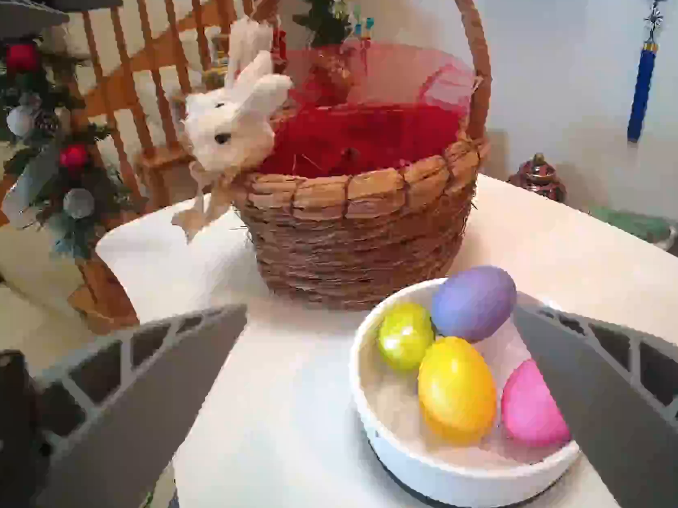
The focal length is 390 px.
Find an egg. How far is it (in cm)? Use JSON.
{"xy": [475, 299], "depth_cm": 22.2}
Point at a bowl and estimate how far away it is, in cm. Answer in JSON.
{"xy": [493, 476], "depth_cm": 15.3}
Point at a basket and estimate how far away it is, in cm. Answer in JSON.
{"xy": [338, 241], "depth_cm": 27.8}
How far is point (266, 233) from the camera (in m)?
0.301
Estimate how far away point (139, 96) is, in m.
1.324
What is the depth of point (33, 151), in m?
0.842
